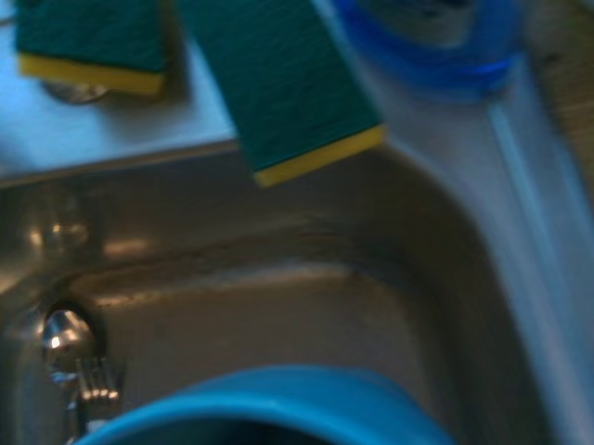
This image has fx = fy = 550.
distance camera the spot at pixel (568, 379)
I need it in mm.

221mm

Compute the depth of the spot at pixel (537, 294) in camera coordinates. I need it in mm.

229mm

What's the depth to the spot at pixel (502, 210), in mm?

237mm

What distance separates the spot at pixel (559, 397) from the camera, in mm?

220mm

